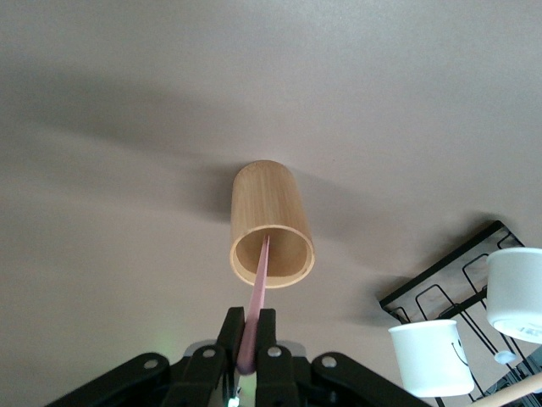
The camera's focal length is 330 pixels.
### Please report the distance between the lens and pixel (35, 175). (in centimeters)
37.2 centimeters.

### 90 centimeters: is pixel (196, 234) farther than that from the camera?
no

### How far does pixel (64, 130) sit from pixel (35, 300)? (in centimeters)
About 29.6 centimeters.

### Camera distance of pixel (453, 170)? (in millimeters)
It's 410 millimeters away.

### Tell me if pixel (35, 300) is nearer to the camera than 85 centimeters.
yes

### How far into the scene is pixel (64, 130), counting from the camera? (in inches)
Pixel (64, 130) sits about 13.6 inches away.

